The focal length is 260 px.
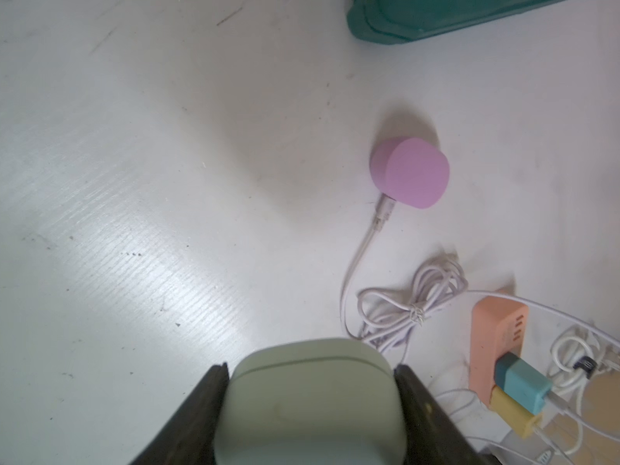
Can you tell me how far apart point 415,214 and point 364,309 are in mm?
92

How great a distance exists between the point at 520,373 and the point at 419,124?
28.3 cm

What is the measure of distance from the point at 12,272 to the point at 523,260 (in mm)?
448

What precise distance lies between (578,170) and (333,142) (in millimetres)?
310

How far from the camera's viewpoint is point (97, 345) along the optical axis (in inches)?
6.43

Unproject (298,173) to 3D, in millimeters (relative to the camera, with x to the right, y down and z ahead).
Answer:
(-8, -37, 173)

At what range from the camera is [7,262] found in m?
0.13

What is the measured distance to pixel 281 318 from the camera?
0.21 meters

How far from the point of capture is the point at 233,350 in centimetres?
20.2

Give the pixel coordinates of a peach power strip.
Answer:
(496,334)

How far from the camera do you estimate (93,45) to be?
0.387 feet

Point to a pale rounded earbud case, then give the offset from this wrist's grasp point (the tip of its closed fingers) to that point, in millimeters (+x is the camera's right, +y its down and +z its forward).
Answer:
(313, 415), offset (1, -4, -26)

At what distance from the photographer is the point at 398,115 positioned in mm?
186

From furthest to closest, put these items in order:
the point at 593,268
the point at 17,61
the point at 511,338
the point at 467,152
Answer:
the point at 593,268, the point at 511,338, the point at 467,152, the point at 17,61

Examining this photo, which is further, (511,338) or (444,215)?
(511,338)

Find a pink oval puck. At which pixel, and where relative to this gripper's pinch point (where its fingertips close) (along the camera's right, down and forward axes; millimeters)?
[410,173], offset (68, -88, 81)

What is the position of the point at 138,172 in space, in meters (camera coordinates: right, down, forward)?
(-0.093, -0.031, 0.141)

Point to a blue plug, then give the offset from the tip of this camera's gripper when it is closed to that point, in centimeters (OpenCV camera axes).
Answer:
[522, 380], offset (23.1, 10.0, 18.7)

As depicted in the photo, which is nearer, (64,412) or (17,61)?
(17,61)

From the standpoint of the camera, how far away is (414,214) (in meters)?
0.22

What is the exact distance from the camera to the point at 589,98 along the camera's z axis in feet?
0.84
